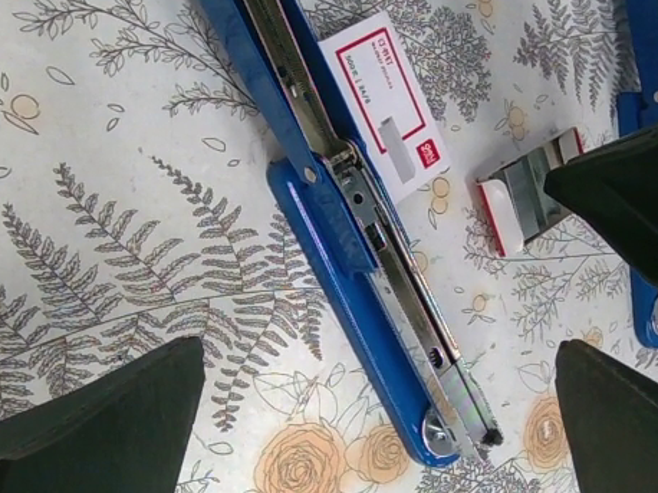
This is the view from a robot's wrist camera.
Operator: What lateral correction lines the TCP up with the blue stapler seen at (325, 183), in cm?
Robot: left by 2.0 centimetres
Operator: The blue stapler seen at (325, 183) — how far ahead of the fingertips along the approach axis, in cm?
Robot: approximately 7.9 centimetres
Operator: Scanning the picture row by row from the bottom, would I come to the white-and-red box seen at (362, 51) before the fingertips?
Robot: no
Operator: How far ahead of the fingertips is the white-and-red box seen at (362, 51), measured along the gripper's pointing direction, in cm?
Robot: approximately 13.5 centimetres
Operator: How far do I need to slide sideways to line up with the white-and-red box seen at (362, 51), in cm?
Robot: left by 0.8 centimetres
